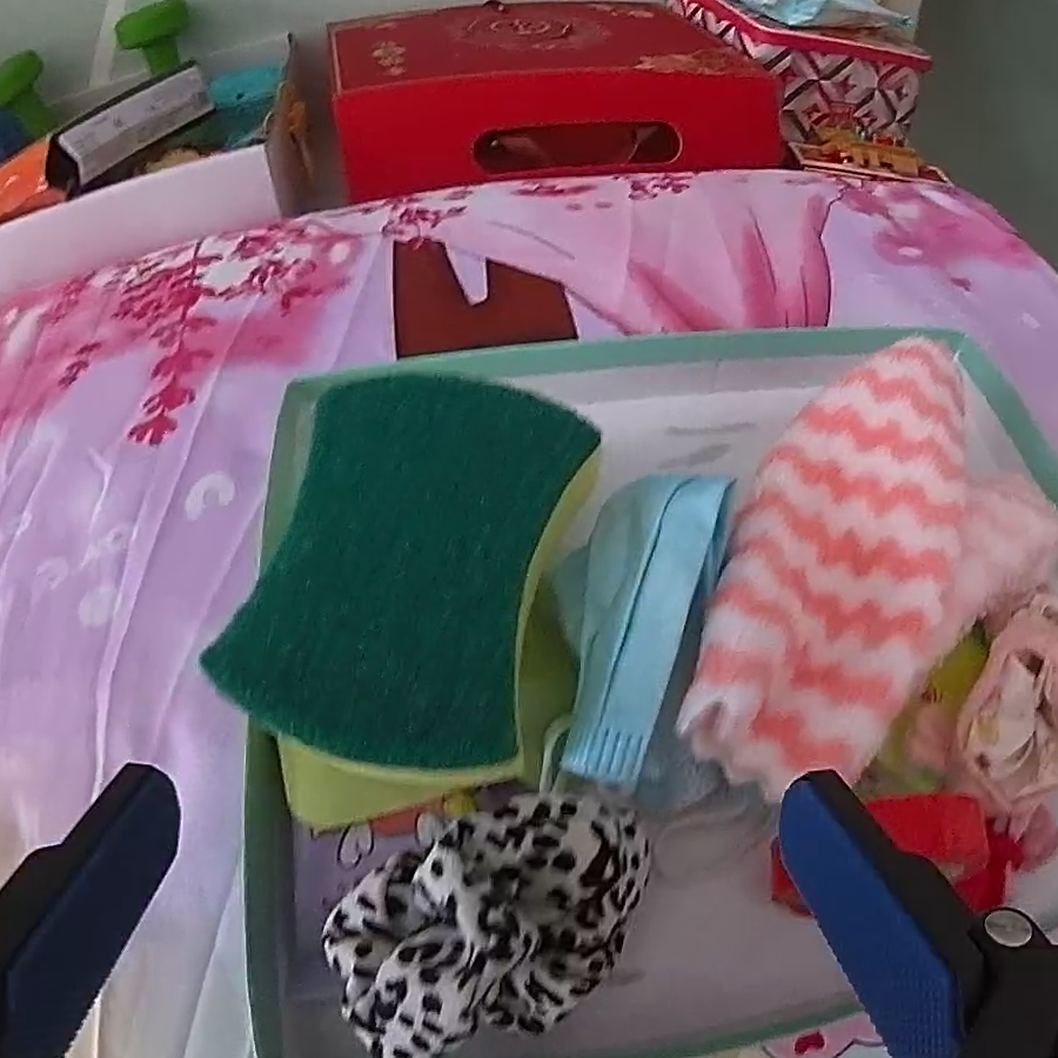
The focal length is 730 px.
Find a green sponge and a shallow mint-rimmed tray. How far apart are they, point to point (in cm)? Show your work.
Green sponge: pixel (397, 650), depth ≈ 15.3 cm
Shallow mint-rimmed tray: pixel (717, 968), depth ≈ 16.4 cm
Offset in the image plane ≈ 12.2 cm
Depth offset = 16.4 − 15.3 = 1.1 cm
Total distance = √(offset in the image plane² + depth offset²) = √(12.2² + 1.1²) = 12.2 cm
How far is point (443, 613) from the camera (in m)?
0.155
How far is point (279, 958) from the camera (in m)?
0.158
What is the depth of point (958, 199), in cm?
37.4
